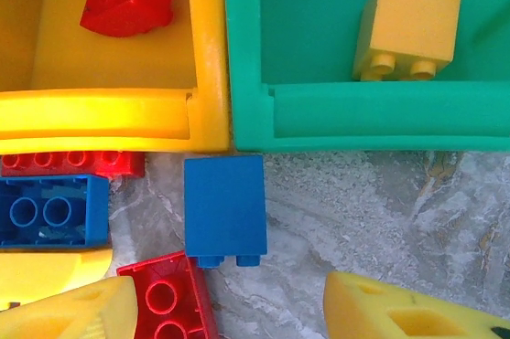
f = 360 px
Question: If a sheet were pulled sideways across the picture so it covered the upturned red brick at pixel 172,316 before the yellow brick at pixel 408,19, which side would it come from, left or right?
Answer: Left.

Question: Suppose the wrist-camera picture is spun 180 degrees. Of the yellow brick at pixel 408,19 or the blue brick at pixel 225,206, which ends up closer to the image's top?
Answer: The blue brick.

Question: Tapping the yellow brick at pixel 408,19 on its left edge sends it which way, away from the centre or toward the centre of the image?
Answer: Away from the centre.

Question: If the camera rolled a full turn around its lens axis, which side of the image would the upturned red brick at pixel 172,316 be on, left or right?
Answer: Left.

